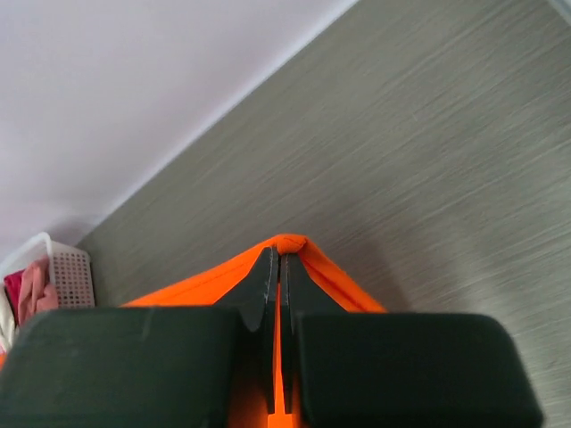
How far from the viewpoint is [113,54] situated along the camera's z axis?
453 millimetres

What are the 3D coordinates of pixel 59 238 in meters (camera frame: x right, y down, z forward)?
(-0.534, 0.058, 0.811)

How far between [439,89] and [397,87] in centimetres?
5.3

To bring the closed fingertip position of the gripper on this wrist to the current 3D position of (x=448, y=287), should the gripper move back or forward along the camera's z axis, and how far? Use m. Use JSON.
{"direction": "forward", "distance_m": 0.257}

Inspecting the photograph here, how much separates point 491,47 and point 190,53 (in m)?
0.389

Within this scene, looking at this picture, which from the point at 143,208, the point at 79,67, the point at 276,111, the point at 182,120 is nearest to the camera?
the point at 79,67

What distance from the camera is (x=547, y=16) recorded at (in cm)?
38.0

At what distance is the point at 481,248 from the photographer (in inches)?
15.42

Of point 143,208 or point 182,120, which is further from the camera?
point 143,208

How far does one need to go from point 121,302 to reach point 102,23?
53.2 cm

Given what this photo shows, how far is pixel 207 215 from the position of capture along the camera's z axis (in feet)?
2.030

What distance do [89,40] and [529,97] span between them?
0.519 meters

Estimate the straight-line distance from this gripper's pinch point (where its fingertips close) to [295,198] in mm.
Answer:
380

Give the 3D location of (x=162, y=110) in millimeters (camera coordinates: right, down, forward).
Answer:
(-204, -170, 572)

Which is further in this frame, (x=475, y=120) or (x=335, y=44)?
(x=335, y=44)

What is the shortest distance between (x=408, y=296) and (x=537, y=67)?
0.296m

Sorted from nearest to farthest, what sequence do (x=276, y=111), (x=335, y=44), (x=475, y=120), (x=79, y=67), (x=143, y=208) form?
(x=475, y=120) → (x=79, y=67) → (x=335, y=44) → (x=276, y=111) → (x=143, y=208)

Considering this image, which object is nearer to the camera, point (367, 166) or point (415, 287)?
point (415, 287)

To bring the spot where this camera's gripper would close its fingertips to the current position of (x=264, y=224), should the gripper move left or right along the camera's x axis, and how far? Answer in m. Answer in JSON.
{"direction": "left", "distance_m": 0.033}

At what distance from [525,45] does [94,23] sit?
49.7 cm

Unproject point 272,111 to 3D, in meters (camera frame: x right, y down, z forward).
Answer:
(-0.023, -0.166, 0.565)

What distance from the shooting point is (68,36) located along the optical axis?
16.20 inches

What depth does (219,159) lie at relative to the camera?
61.7cm

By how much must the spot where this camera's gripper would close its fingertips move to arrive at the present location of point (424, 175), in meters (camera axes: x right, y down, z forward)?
(0.173, -0.066, 0.282)

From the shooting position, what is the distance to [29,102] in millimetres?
470

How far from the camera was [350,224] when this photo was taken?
1.564ft

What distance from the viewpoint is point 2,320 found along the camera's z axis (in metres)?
0.623
